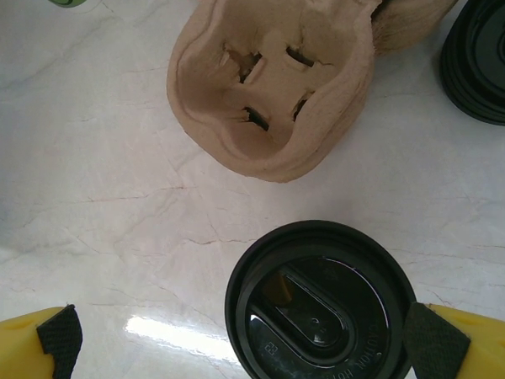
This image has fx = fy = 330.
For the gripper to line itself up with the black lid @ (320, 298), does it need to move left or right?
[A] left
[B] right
[B] right
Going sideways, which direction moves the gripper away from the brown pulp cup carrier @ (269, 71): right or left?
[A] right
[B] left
[B] left
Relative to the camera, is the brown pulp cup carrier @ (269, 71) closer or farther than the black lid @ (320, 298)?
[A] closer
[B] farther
[B] farther
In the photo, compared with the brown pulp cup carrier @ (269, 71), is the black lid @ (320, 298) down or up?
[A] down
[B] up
[A] down
